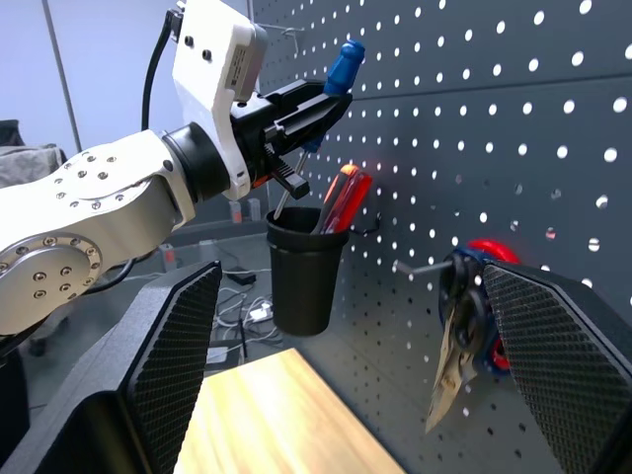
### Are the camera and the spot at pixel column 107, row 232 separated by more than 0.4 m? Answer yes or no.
no

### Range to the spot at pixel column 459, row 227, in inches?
approximately 10.9 in

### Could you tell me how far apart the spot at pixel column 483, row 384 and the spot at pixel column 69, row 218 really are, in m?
approximately 0.293 m

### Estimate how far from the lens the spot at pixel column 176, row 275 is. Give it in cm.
approximately 9.1 cm

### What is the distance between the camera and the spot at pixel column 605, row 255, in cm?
approximately 19.5 cm

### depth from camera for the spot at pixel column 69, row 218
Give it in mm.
approximately 190 mm

